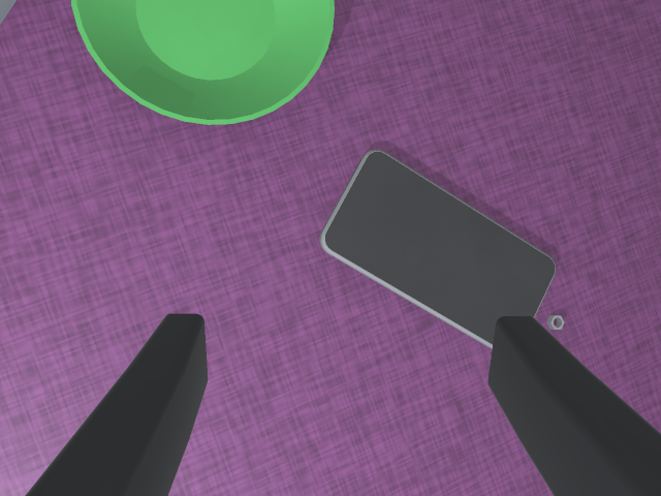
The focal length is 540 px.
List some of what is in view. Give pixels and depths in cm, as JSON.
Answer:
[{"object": "plate", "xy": [208, 53], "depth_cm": 33.7}, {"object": "nut", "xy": [559, 321], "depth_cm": 39.4}, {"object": "phone", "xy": [435, 248], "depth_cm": 36.6}]

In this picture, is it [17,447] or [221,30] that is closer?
[17,447]

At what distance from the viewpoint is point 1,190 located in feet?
1.005

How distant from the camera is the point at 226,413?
33.4 cm

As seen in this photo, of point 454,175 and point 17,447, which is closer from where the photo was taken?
point 17,447

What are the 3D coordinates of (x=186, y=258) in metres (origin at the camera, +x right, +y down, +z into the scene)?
(-0.089, 0.007, 0.332)

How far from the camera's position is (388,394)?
36.2cm

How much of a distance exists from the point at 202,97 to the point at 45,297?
15.1 cm

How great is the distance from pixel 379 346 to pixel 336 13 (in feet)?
0.736

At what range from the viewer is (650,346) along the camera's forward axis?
416 mm

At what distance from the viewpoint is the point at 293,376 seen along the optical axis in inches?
13.62

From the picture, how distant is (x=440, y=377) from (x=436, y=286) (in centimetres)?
6.3

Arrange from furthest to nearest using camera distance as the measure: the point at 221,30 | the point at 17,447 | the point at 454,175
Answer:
the point at 454,175 > the point at 221,30 > the point at 17,447

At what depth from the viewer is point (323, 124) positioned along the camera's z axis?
35.8cm

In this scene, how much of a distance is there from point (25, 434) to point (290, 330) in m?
0.166

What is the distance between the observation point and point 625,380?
0.409 m

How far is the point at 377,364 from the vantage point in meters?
0.361

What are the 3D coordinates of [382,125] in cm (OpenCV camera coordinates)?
(3.5, -8.3, 36.9)
